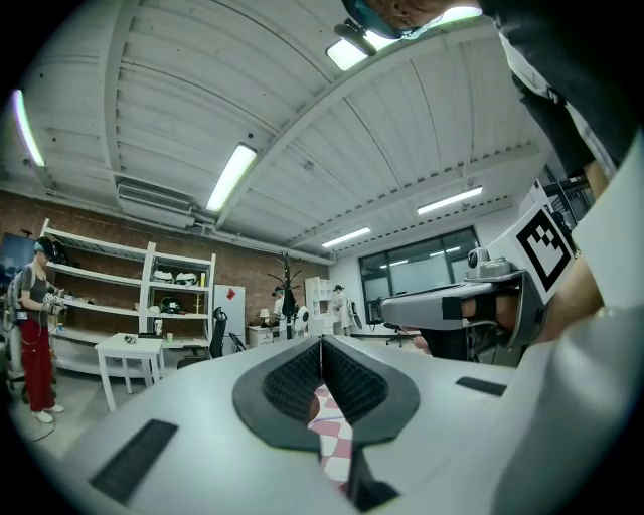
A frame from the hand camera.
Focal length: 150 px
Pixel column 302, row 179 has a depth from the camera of 2.1 meters.
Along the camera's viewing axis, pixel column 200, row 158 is 1.4 meters out.
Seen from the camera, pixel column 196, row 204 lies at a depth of 2.0 meters.
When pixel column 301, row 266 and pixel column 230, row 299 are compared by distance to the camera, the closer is pixel column 230, row 299.
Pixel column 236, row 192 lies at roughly 1.9 meters from the camera.
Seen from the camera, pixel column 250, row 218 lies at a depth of 3.0 meters.
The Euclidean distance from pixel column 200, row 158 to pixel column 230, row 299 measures 2.2 meters.
